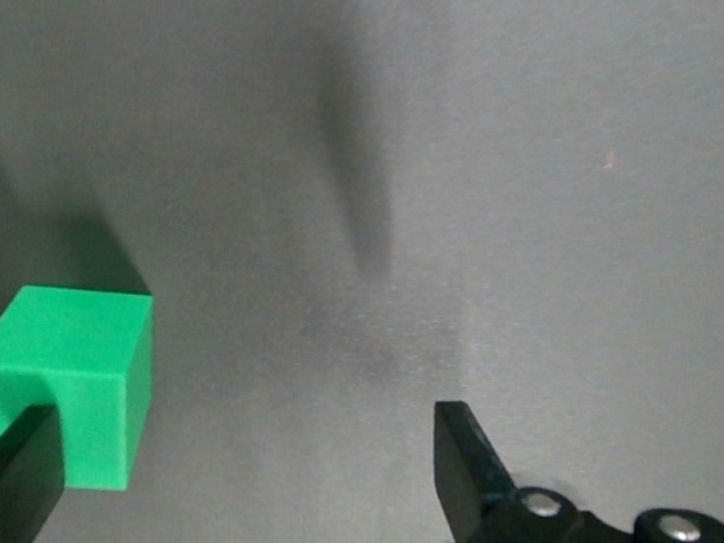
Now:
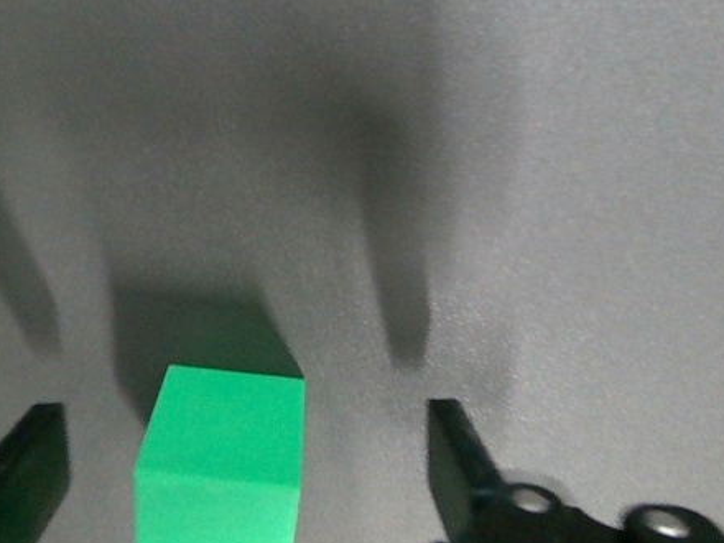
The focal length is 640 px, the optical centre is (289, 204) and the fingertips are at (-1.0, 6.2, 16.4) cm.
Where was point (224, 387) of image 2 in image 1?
[74, 301]
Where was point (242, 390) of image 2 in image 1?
[90, 304]
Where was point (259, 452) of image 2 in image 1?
[92, 349]
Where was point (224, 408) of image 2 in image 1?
[70, 317]
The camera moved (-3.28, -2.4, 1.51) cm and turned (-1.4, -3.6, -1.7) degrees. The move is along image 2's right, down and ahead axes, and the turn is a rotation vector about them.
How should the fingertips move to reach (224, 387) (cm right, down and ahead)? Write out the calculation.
In image 1: (74, 301)
Lens distortion: small
Without the rotation = (74, 301) rotated by (1.4, 3.6, 1.7) degrees = (116, 278)
Parallax in y = 278 − 387 = -109 px
Pixels from centre = 278 − 204 = 74 px
Depth = (focal length × move down − pixels from centre × move ahead) / parallax = (640 × (-2.4) − 74 × 1.51) / (-109) = (-1536 − 111.74) / (-109) = -1647.74 / (-109) = 15.1 cm
Right of the camera = (x − centre x) × depth / focal length = (224 − 289) × 15.1 / 640 = -1.5 cm
Down from the camera = (y − centre y) × depth / focal length = (387 − 204) × 15.1 / 640 = 4.3 cm
Offset = (right, down, depth) − fingertips = (-1.5, 4.3, 15.1) − (-1.0, 6.2, 16.4) = (-0.5, -1.9, -1.3) cm
Is that point where the fingertips would close? no
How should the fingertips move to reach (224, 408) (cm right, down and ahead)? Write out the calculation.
In image 1: (70, 317)
Lens distortion: small
Without the rotation = (70, 317) rotated by (1.4, 3.6, 1.7) degrees = (112, 293)
Parallax in y = 293 − 408 = -115 px
Pixels from centre = 293 − 204 = 89 px
Depth = (focal length × move down − pixels from centre × move ahead) / parallax = (640 × (-2.4) − 89 × 1.51) / (-115) = (-1536 − 134.39) / (-115) = -1670.39 / (-115) = 14.5 cm
Right of the camera = (x − centre x) × depth / focal length = (224 − 289) × 14.5 / 640 = -1.5 cm
Down from the camera = (y − centre y) × depth / focal length = (408 − 204) × 14.5 / 640 = 4.6 cm
Offset = (right, down, depth) − fingertips = (-1.5, 4.6, 14.5) − (-1.0, 6.2, 16.4) = (-0.5, -1.6, -1.9) cm
Is that point where the fingertips would close? maybe
